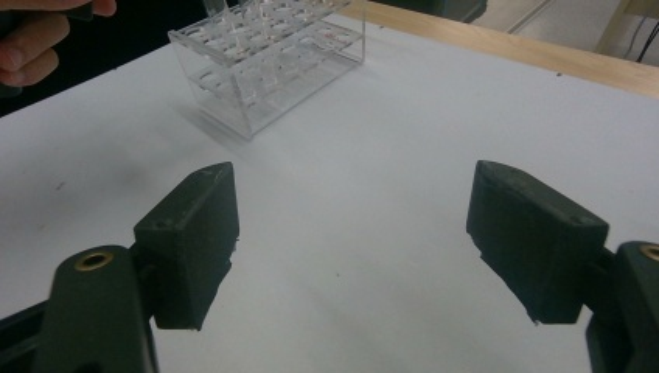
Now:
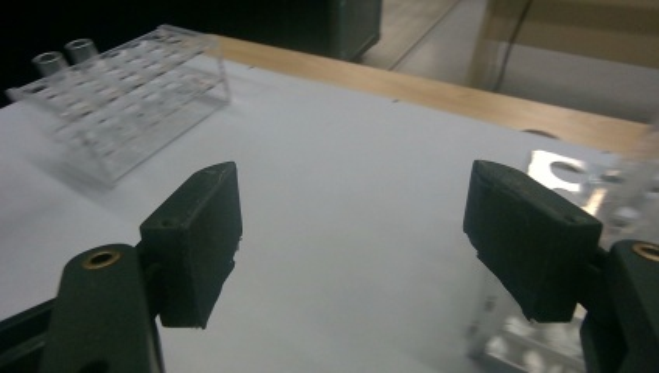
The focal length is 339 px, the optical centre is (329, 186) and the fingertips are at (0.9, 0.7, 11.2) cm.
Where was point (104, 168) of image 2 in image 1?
[244, 120]
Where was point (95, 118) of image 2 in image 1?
[240, 67]
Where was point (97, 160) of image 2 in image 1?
[237, 111]
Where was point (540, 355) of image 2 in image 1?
out of view
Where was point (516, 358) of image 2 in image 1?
out of view
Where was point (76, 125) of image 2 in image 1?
[221, 72]
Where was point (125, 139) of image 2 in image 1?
[266, 91]
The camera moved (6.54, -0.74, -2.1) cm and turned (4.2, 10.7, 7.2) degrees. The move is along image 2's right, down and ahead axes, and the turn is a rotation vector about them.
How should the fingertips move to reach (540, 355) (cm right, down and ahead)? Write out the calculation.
Same point in image 1: out of view, so can't triangulate
Depth ≈ 15.6 cm
Right of the camera ≈ 9.8 cm
Down from the camera ≈ 7.9 cm
Offset = (right, down, depth) − fingertips = (9.8, 7.9, 15.6) − (0.9, 0.7, 11.2) = (8.9, 7.2, 4.4) cm
Would the fingertips close on that exact spot? no
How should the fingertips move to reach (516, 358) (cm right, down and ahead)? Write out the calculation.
Same point in image 1: out of view, so can't triangulate
Depth ≈ 16.7 cm
Right of the camera ≈ 9.3 cm
Down from the camera ≈ 8.6 cm
Offset = (right, down, depth) − fingertips = (9.3, 8.6, 16.7) − (0.9, 0.7, 11.2) = (8.4, 7.9, 5.5) cm
Would the fingertips close on that exact spot? no
